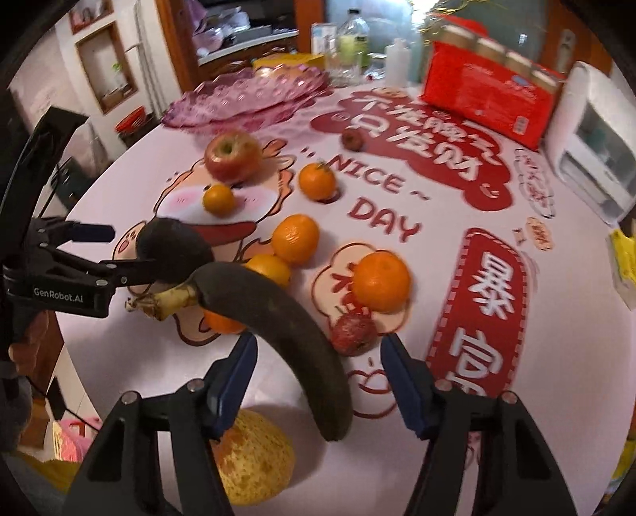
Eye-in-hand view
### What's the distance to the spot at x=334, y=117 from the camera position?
The spot at x=334, y=117 sits about 335 millimetres away.

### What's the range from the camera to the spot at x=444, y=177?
The camera is 263 millimetres from the spot at x=444, y=177.

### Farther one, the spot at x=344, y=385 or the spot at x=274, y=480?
It's the spot at x=344, y=385.

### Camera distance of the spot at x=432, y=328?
The depth is 179 millimetres.

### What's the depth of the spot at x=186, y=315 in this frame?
It's about 189 millimetres away.

